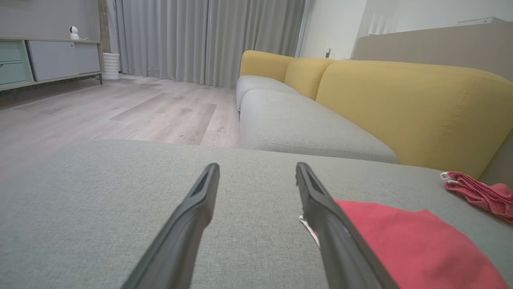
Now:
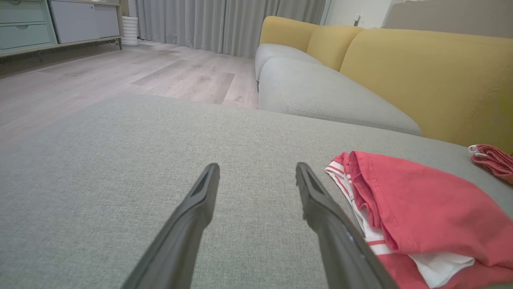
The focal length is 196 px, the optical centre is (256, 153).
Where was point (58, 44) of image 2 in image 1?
[35, 81]
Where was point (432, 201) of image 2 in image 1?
[406, 251]
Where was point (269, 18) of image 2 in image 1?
[247, 52]
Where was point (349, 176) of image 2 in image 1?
hidden
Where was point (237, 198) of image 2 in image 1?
[203, 265]
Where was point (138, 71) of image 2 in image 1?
[118, 106]
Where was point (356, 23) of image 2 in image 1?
[327, 55]
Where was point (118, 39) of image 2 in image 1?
[98, 74]
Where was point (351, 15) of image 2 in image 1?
[322, 47]
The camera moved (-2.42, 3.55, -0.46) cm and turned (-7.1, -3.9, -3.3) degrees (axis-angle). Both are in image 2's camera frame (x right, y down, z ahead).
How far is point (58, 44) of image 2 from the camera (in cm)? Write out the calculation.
Match in image 1: (35, 81)
Lens distortion: too large to triangulate
Estimated depth ≈ 153.8 cm
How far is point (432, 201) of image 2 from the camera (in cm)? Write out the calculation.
Match in image 1: (406, 251)
Lens distortion: too large to triangulate
Estimated depth ≈ 20.2 cm
